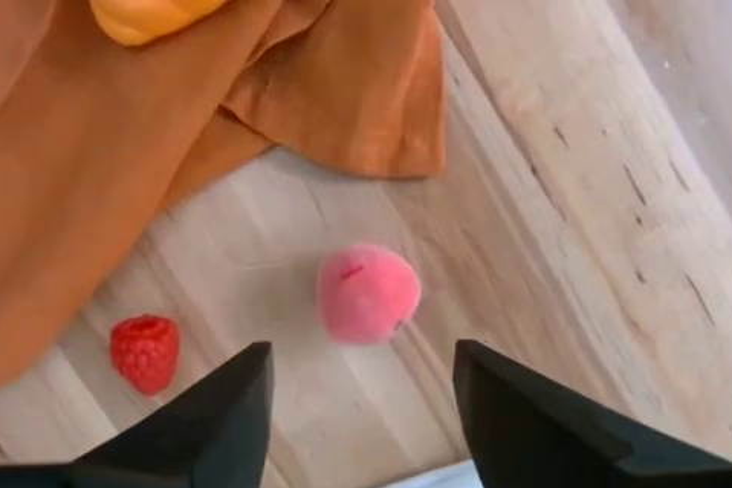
If you stood in front of the camera, facing it, which way, right or left, would you turn your head to look straight at the orange cloth at (x=23, y=135)? Answer in JSON. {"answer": "right"}
Which border of the image, right or left, is farther from the orange cloth at (x=23, y=135)? Answer in JSON. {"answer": "right"}
